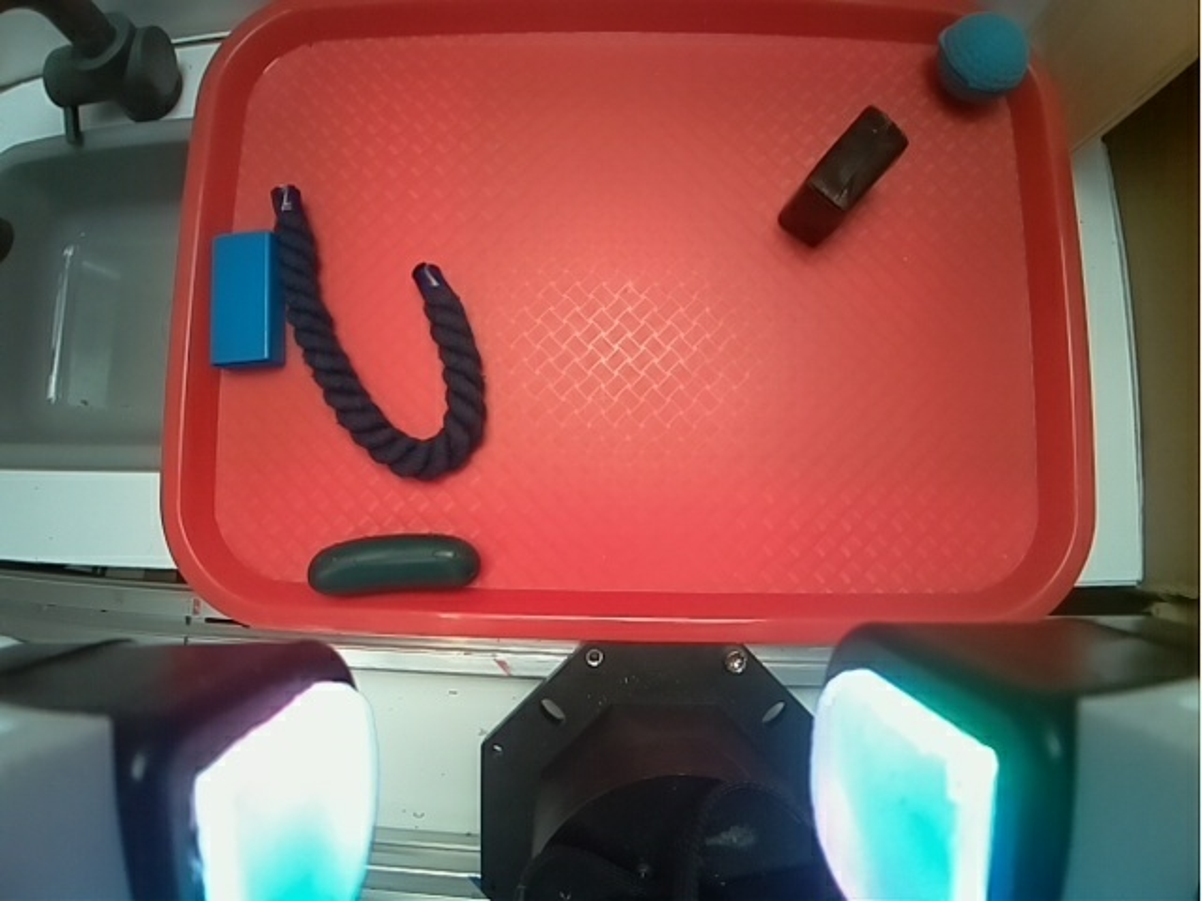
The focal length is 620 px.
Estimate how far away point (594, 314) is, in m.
0.283
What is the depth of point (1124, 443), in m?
0.268
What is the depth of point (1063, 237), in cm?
26.3
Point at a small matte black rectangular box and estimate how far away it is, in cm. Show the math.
Position in the image: (846, 175)
Endpoints: (821, 160), (862, 196)
Size in pixels = sqrt((862 - 821)^2 + (196 - 160)^2) = 55 px
True size: about 2.2 cm
Depth = focal length * true size / size in pixels = 620 * 2.2 / 55 = 24.8 cm
